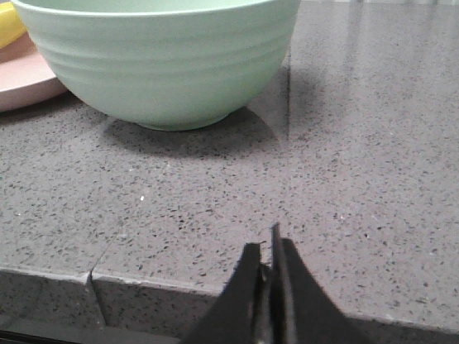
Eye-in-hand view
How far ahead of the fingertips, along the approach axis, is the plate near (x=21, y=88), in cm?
about 21 cm
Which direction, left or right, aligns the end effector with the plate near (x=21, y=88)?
left
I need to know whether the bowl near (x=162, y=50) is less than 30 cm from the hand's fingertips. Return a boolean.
true
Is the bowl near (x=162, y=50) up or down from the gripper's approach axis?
up
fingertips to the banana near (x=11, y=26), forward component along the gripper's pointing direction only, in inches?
about 14 in
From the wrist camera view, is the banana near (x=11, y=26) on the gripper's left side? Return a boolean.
true
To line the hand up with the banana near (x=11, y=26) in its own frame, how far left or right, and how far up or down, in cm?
left: 26 cm, up: 5 cm
